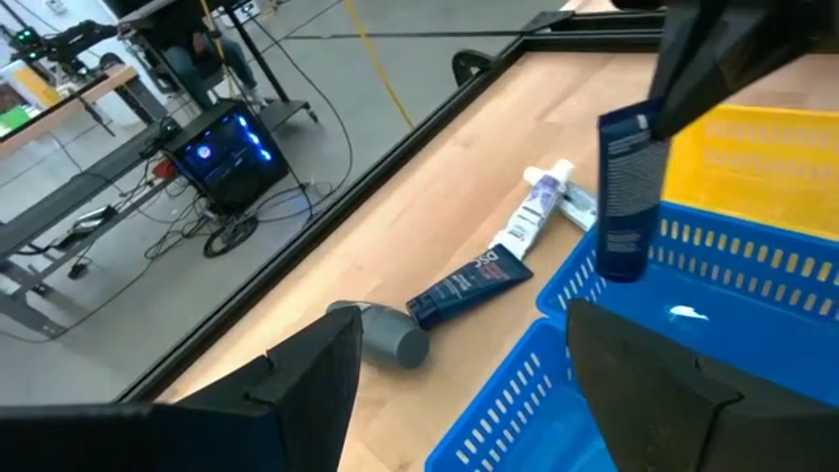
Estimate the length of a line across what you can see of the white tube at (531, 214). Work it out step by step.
Real span ~ 9.3 cm
Edge pixels: (508, 248), (568, 161)
Span in pixels = sqrt((568 - 508)**2 + (248 - 161)**2) = 106 px
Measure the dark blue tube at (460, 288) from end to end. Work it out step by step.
Real span ~ 10.1 cm
Edge pixels: (412, 315), (517, 259)
Span in pixels = sqrt((517 - 412)**2 + (315 - 259)**2) = 119 px
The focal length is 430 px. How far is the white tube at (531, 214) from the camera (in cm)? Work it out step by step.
Distance = focal length * real span / span in pixels = 430 * 9.3 / 106 = 37.7 cm
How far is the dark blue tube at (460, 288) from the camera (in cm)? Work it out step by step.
Distance = focal length * real span / span in pixels = 430 * 10.1 / 119 = 36.5 cm
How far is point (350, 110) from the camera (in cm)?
295.2
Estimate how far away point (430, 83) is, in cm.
277.8
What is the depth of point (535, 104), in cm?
52.8
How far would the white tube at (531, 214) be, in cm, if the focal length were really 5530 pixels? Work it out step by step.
Distance = focal length * real span / span in pixels = 5530 * 9.3 / 106 = 485.2 cm
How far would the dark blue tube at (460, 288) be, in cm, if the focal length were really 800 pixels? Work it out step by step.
Distance = focal length * real span / span in pixels = 800 * 10.1 / 119 = 67.9 cm
